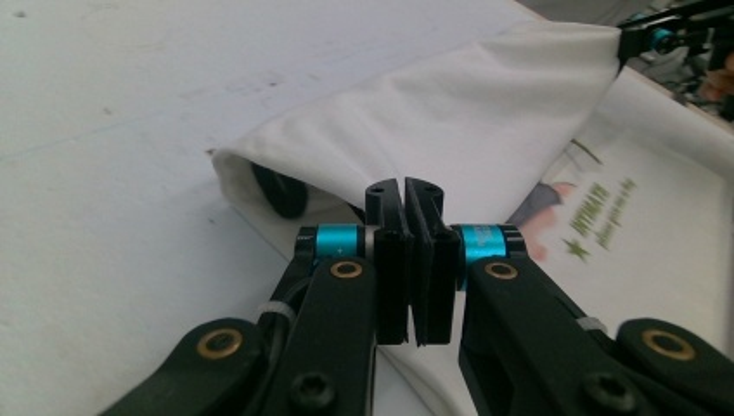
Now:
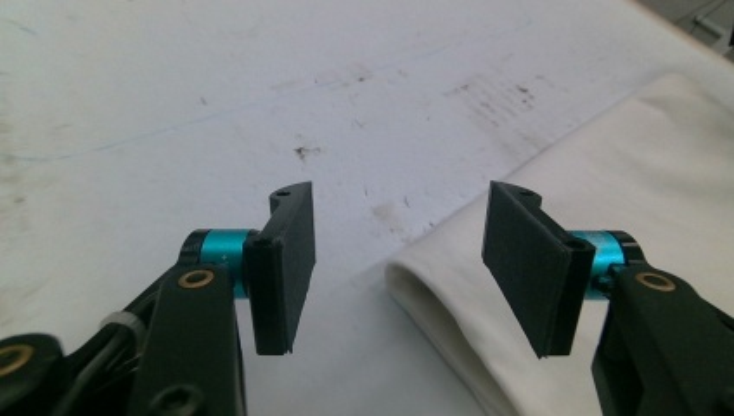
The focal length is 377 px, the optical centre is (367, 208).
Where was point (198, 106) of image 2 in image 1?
[101, 116]
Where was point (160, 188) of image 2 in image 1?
[59, 196]
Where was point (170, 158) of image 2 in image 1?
[71, 167]
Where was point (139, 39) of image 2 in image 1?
[32, 54]
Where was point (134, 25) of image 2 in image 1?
[26, 41]
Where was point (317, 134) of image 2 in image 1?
[229, 135]
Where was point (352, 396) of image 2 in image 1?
hidden
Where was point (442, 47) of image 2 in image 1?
[352, 53]
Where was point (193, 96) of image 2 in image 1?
[95, 107]
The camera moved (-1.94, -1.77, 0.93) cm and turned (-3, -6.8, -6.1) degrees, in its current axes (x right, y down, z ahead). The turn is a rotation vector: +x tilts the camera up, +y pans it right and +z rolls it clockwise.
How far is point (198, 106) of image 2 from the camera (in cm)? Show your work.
In image 1: (101, 116)
Lens distortion: small
Corrected for the turn = (101, 116) rotated by (3, 6.8, 6.1) degrees = (171, 78)
Parallax in y = 78 − 106 = -28 px
Pixels from centre = 78 − 208 = -130 px
Depth = (focal length × move down − pixels from centre × move ahead) ÷ parallax = (377 × (-1.77) − (-130) × 0.93) ÷ (-28) = (-667.29 − (-120.9)) ÷ (-28) = -546.39 ÷ (-28) = 19.5 cm
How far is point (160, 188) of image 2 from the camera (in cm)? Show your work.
In image 1: (59, 196)
Lens distortion: small
Corrected for the turn = (59, 196) rotated by (3, 6.8, 6.1) degrees = (130, 150)
Parallax in y = 150 − 188 = -38 px
Pixels from centre = 150 − 208 = -58 px
Depth = (focal length × move down − pixels from centre × move ahead) ÷ parallax = (377 × (-1.77) − (-58) × 0.93) ÷ (-38) = (-667.29 − (-53.94)) ÷ (-38) = -613.35 ÷ (-38) = 16.1 cm
